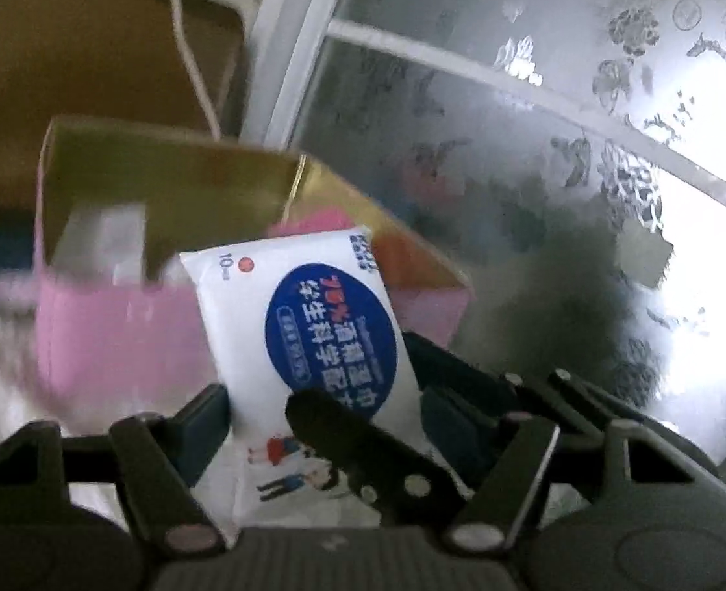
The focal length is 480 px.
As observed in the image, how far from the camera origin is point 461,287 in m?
0.368

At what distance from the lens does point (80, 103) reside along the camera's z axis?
0.416 meters

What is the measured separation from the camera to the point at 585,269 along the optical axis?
455 mm

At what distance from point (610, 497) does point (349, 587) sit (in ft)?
0.142

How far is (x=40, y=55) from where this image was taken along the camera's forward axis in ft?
1.179

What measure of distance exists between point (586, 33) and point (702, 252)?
24.4 cm

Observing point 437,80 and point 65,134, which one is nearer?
point 65,134

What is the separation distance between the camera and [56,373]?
0.657 ft

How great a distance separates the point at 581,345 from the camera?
0.470 meters

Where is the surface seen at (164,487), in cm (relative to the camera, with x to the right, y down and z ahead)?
(-3.2, 3.2, 7.0)

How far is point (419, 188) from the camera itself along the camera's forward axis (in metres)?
0.554

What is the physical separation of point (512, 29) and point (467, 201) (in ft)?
0.656

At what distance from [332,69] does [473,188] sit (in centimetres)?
25.2

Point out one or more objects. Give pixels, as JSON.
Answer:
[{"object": "wipes packet", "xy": [302, 328]}]

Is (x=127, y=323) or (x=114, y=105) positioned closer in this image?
(x=127, y=323)

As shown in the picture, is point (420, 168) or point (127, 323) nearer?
point (127, 323)

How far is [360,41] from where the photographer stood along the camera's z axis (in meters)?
0.560

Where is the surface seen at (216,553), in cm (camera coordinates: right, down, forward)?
(-1.9, 3.6, 5.8)
